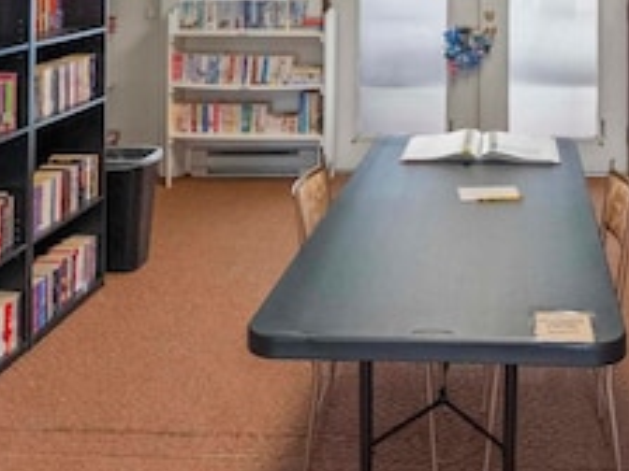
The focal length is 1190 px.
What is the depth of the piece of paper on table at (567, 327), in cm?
253.3
